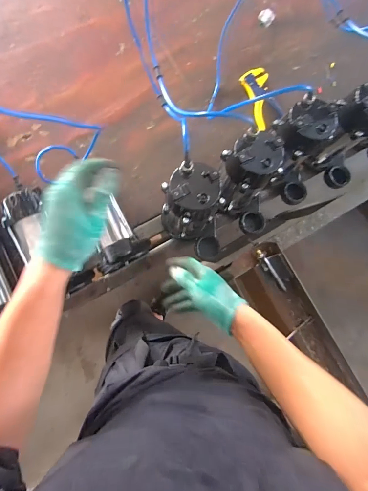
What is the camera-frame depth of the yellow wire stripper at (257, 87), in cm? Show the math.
Opposite edges: (245, 72), (266, 128)
Physical span across the view: about 16.0 cm
Span in the image = sqrt((266 - 245)^2 + (128 - 72)^2) = 60 px
Focal length: about 280 px
Distance from the camera = focal length * physical span / span in the image = 280 * 16.0 / 60 = 74.7 cm
